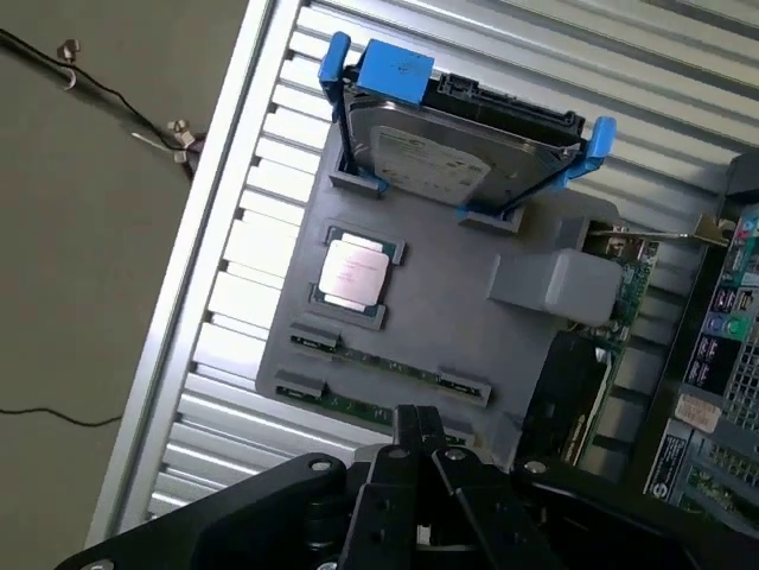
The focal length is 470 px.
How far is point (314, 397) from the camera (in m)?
0.322
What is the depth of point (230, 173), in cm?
34.1
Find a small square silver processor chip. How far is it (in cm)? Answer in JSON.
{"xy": [354, 270], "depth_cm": 32.1}
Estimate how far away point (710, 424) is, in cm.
29.6
